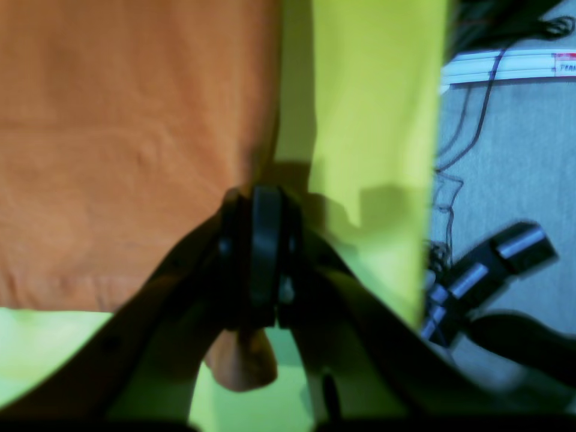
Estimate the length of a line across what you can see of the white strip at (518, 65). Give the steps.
True size ≈ 6.6 cm
Edge pixels: (517, 50), (520, 79)
Size in the image = √((520 − 517)² + (79 − 50)²) = 29 px
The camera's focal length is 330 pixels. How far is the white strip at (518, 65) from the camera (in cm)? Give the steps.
Depth = focal length × true size ÷ size in the image = 330 × 6.6 ÷ 29 = 75.1 cm
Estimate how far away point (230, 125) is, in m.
0.145
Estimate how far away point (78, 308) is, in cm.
18.7
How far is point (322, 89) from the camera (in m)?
0.158
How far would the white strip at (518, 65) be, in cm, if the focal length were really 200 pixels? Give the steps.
Depth = focal length × true size ÷ size in the image = 200 × 6.6 ÷ 29 = 45.5 cm
